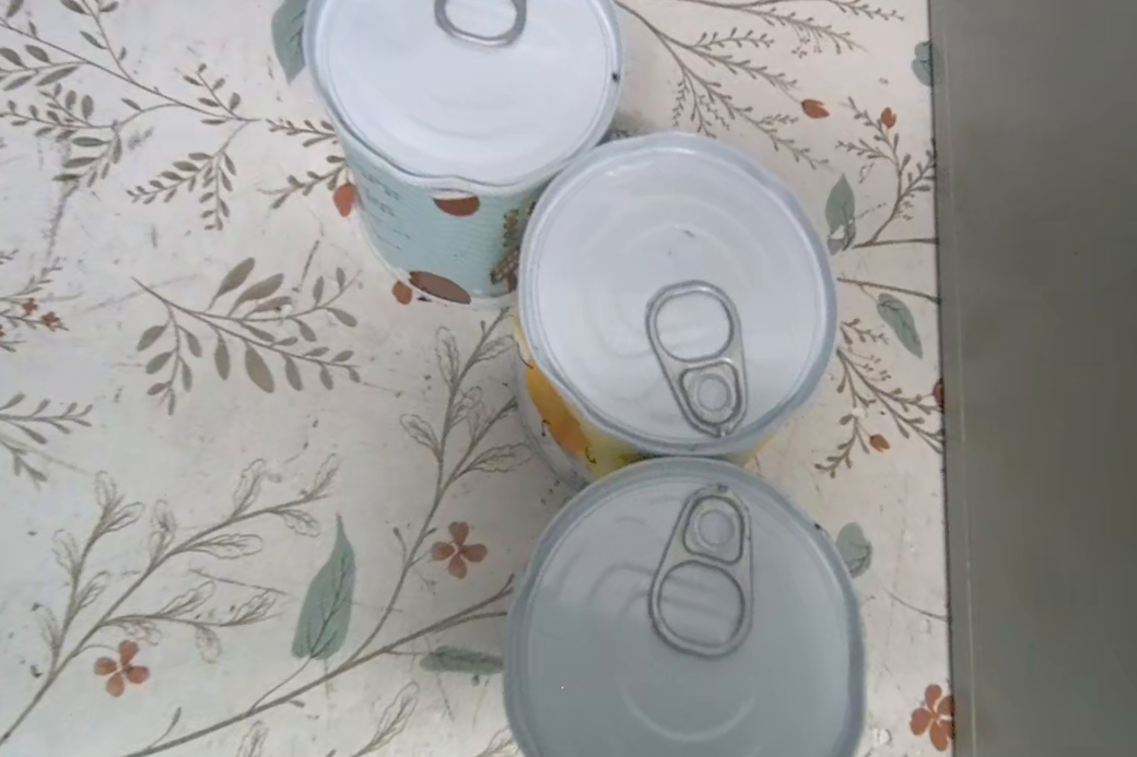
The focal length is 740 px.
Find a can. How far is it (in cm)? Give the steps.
Location: (457, 28)
Endpoints: (308, 7), (568, 160)
Size in the image = √((568 − 308)² + (160 − 7)²) = 302 px
Physical size ≈ 7.0 cm
Depth = focal length × physical size / size in the image = 740 × 7.0 / 302 = 17.2 cm
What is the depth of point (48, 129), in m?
0.219
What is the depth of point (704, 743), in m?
0.144
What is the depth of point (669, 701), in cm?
14.6
